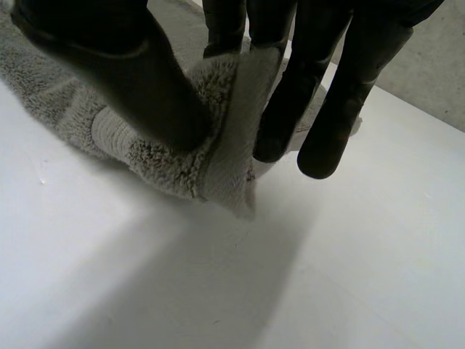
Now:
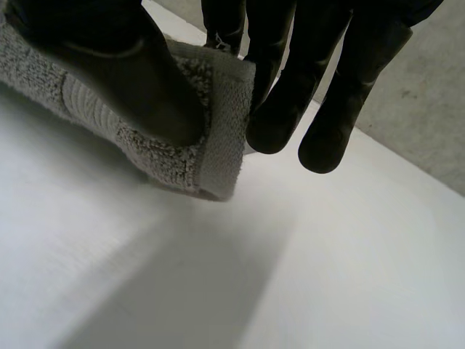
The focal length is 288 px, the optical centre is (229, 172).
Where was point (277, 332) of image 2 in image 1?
out of view
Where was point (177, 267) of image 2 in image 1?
[300, 274]
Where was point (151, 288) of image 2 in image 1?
[282, 298]
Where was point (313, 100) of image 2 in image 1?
[378, 87]
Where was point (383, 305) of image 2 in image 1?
out of view
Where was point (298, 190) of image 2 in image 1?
[393, 185]
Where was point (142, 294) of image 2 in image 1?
[275, 306]
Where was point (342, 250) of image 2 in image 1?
[458, 253]
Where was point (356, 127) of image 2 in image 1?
[429, 113]
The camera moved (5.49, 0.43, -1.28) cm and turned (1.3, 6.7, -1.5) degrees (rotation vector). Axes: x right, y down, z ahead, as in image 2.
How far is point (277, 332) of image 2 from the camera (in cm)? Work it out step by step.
Same point in image 1: out of view, so can't triangulate
Estimated depth ≈ 18.4 cm
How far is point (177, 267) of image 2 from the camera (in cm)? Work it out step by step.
Same point in image 1: (300, 274)
Lens distortion: small
With the camera's turn undone = (300, 274) rotated by (-1.3, -6.7, 1.5) degrees = (263, 281)
Disparity in x = 263 - 177 = 86 px
Pixels from centre = 263 - 229 = 34 px
Depth = (focal length × move right - pixels from centre × move ahead) / disparity = (288 × 5.49 - 34 × (-1.28)) / 86 = (1581.12 - (-43.52)) / 86 = 1624.64 / 86 = 18.9 cm
